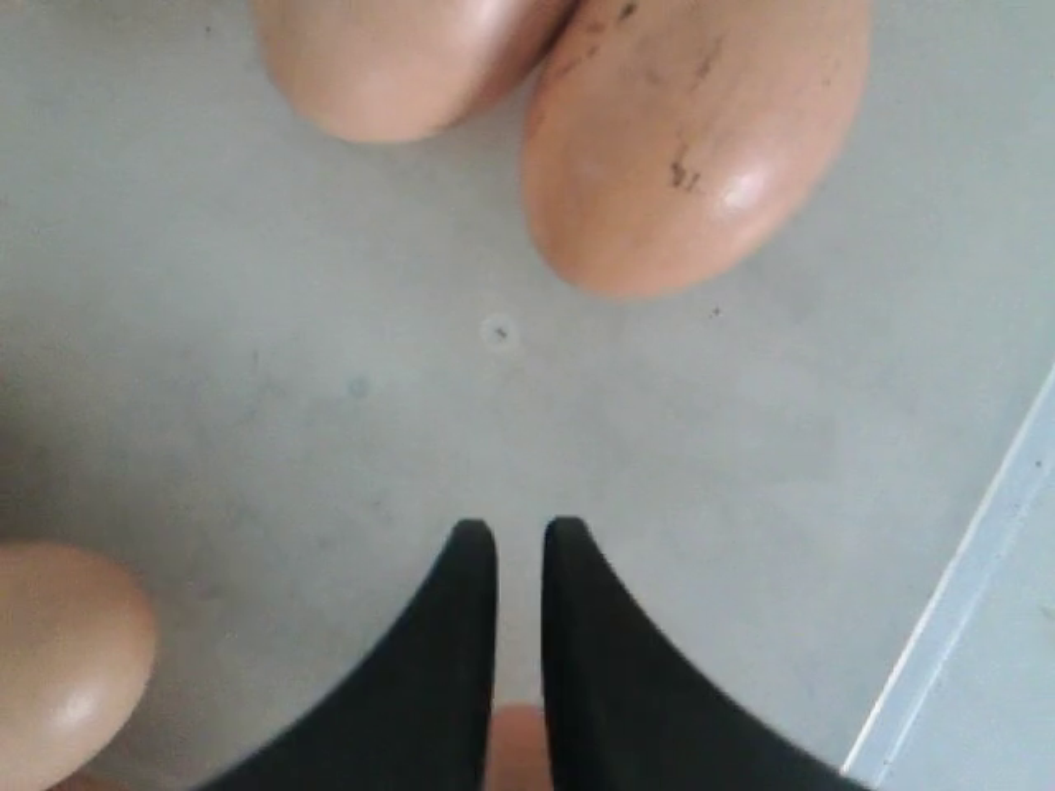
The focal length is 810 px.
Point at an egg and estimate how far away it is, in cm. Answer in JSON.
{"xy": [689, 122], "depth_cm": 9.8}
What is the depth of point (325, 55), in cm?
10.9
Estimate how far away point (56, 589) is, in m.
0.143
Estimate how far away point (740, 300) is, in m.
0.154
